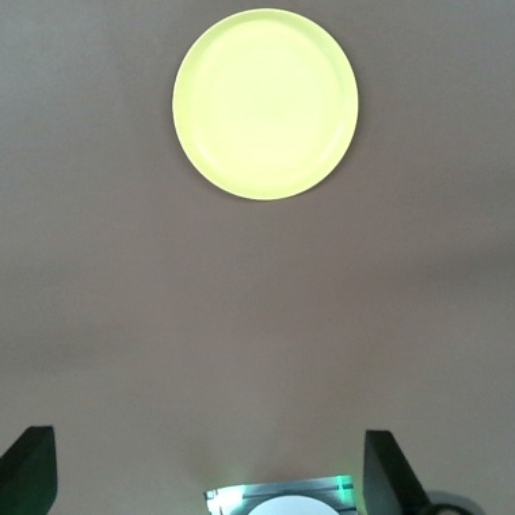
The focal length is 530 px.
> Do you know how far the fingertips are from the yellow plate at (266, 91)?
roughly 430 millimetres
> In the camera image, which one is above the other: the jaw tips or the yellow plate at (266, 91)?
the yellow plate at (266, 91)
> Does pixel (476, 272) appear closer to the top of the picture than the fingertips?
yes
